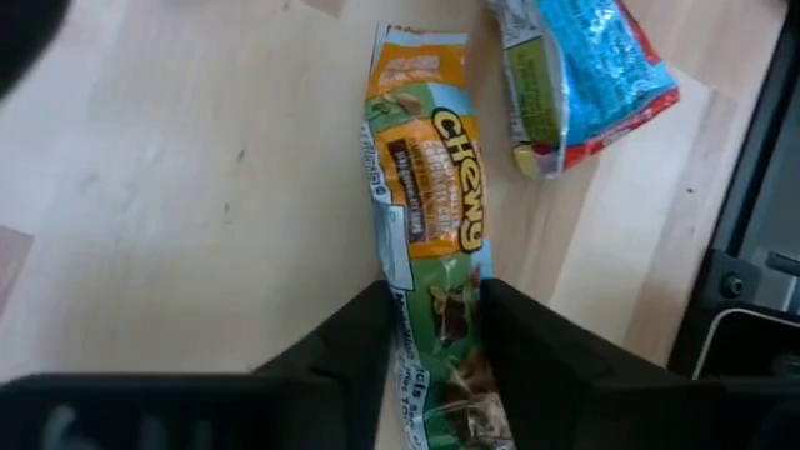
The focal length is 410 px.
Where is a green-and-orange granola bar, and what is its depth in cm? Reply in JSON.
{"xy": [430, 238], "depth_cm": 8.4}
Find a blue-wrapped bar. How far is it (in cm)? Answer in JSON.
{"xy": [581, 69], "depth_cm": 8.8}
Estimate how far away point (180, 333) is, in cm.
9.0
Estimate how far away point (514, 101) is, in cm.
10.3
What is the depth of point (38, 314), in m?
0.083
